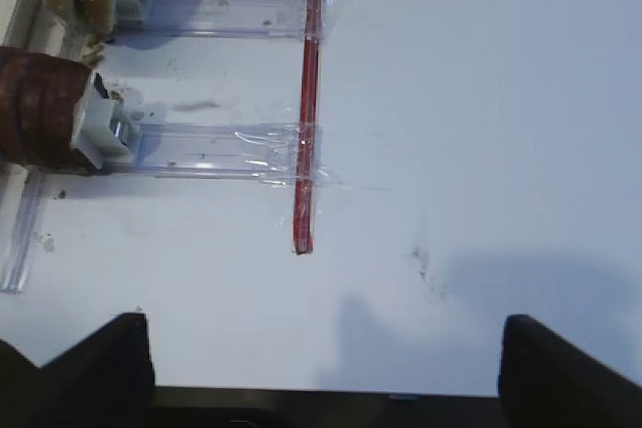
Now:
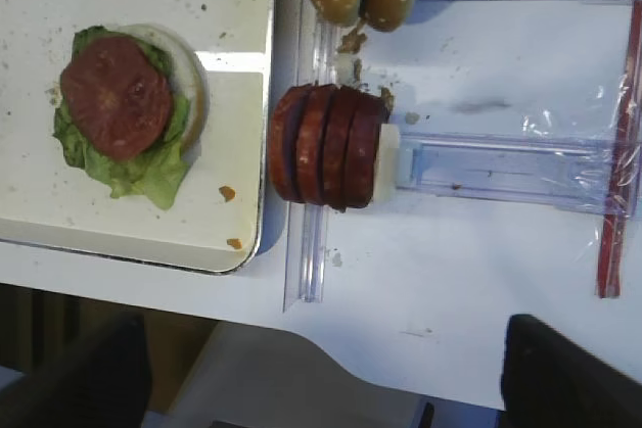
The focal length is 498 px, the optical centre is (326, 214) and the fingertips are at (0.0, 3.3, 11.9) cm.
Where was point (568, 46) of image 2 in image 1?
[262, 68]
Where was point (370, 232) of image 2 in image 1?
[89, 215]
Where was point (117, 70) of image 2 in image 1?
out of view
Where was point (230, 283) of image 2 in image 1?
out of view
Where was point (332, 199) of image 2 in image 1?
[32, 145]
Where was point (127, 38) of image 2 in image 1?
out of view
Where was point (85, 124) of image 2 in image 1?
out of view
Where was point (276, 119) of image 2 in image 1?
out of view
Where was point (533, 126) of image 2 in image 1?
[237, 120]
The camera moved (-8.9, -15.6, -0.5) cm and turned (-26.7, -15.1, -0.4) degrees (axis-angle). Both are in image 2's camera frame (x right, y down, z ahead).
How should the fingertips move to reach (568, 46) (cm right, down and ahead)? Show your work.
Match in image 1: (262, 68)
Lens distortion: small
Without the rotation = (262, 68) rotated by (26.7, 15.1, 0.4) degrees = (400, -253)
Parallax in y = -253 - 46 = -299 px
Pixels from centre = -253 - 214 = -467 px
Depth = (focal length × move down - pixels from centre × move ahead) / parallax = (498 × (-15.6) - (-467) × (-0.5)) / (-299) = (-7768.8 - 233.5) / (-299) = -8002.3 / (-299) = 26.8 cm
Right of the camera ≈ 12.9 cm
Down from the camera ≈ -8.9 cm
From the fingertips = (right, down, depth) - fingertips = (12.9, -8.9, 26.8) - (0.0, 3.3, 11.9) = (12.9, -12.2, 14.9) cm
Is that point where the fingertips would close? no
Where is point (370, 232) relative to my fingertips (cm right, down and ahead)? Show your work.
Match in image 1: (89, 215)
Lens distortion: small
Without the rotation = (89, 215) rotated by (26.7, 15.1, 0.4) degrees = (221, -26)
Parallax in y = -26 - 232 = -258 px
Pixels from centre = -26 - 214 = -240 px
Depth = (focal length × move down - pixels from centre × move ahead) / parallax = (498 × (-15.6) - (-240) × (-0.5)) / (-258) = (-7768.8 - 120) / (-258) = -7888.8 / (-258) = 30.6 cm
Right of the camera = (x - centre x) × depth / focal length = (370 - 326) × 30.6 / 498 = 2.7 cm
Down from the camera = (y - centre y) × depth / focal length = (232 - 214) × 30.6 / 498 = 1.1 cm
From the fingertips = (right, down, depth) - fingertips = (2.7, 1.1, 30.6) - (0.0, 3.3, 11.9) = (2.7, -2.2, 18.7) cm
Is that point where the fingertips would close? no
